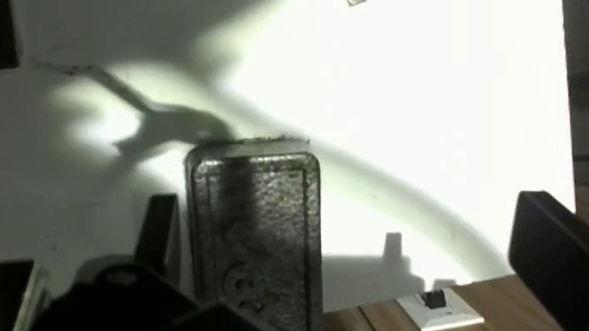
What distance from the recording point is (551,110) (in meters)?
0.273

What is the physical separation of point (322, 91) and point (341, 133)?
0.020 metres

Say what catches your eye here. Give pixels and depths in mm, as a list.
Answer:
- eraser (256, 227): 245 mm
- white tabletop (106, 1): 238 mm

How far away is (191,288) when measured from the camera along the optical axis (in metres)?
0.271

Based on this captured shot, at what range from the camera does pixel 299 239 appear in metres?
0.249

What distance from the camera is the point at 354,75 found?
0.852 ft

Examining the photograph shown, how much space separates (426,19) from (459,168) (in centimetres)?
6.7

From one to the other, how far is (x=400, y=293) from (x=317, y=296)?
0.051 m

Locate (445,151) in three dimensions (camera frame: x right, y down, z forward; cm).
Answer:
(6.5, -0.6, 27.4)

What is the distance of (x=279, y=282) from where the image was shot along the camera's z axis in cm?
25.3

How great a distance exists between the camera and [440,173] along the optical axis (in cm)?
27.6

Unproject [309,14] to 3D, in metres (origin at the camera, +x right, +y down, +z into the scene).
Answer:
(0.006, -0.062, 0.251)

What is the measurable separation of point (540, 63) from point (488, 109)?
0.028 m

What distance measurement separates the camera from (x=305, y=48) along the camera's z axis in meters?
0.254

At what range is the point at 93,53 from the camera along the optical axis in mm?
242
